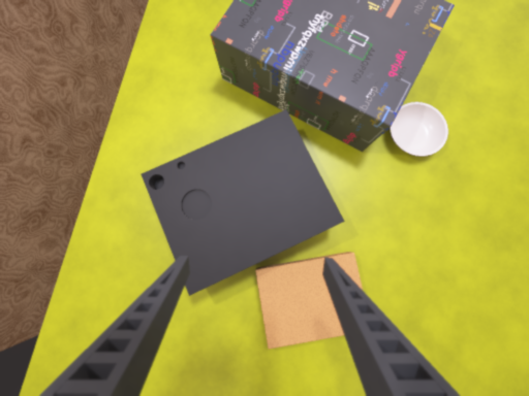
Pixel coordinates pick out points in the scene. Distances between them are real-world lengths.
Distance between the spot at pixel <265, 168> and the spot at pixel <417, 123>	265 millimeters
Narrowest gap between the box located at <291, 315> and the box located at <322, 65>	155 millimeters
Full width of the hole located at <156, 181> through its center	20 millimeters
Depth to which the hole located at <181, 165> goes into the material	8 millimeters
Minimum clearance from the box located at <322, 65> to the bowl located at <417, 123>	11 millimeters
